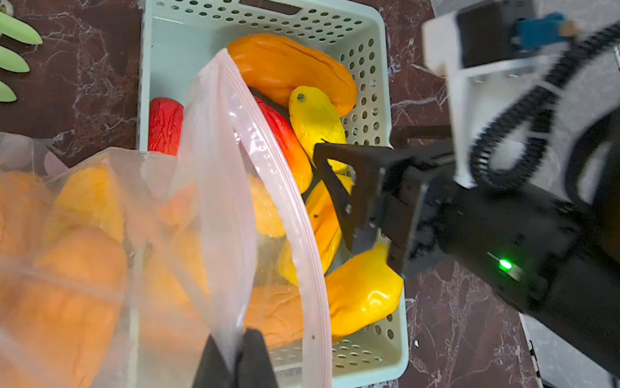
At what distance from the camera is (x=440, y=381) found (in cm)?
54.3

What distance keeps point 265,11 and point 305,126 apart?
0.12 m

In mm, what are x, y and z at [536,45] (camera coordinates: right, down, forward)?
(108, -70, 203)

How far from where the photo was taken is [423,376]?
52.8 centimetres

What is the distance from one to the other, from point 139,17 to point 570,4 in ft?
1.79

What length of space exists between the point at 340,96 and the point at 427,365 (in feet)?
1.08

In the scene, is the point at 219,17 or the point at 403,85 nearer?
the point at 219,17

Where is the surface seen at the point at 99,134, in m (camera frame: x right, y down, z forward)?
(-0.195, -0.050, 0.321)

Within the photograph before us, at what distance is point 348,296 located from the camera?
0.37m

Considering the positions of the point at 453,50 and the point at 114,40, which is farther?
the point at 114,40

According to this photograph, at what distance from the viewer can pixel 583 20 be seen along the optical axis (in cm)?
54.0

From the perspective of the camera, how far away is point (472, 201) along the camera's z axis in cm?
23.2

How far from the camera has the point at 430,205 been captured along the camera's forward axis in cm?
23.3

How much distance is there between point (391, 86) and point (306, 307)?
0.47m

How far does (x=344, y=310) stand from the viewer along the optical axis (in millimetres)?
372

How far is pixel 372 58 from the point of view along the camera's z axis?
0.43m
